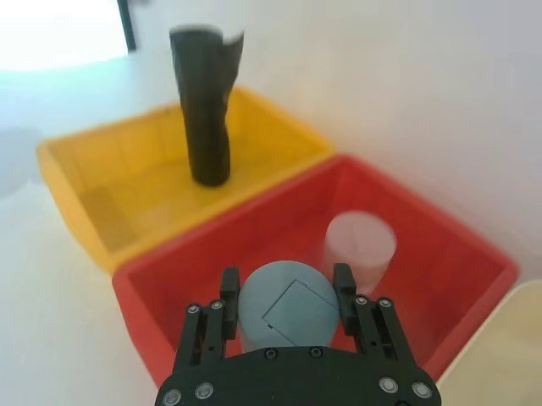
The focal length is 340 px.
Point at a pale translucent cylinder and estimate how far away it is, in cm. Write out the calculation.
Location: (360, 244)
Edge pixels: (326, 231), (388, 265)
Size in pixels = √((388 − 326)² + (265 − 231)²) = 71 px
Physical size ≈ 4.8 cm
Depth = focal length × physical size ÷ size in pixels = 340 × 4.8 ÷ 71 = 23.0 cm
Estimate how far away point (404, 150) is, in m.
0.354
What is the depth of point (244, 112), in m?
0.427
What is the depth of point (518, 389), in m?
0.249
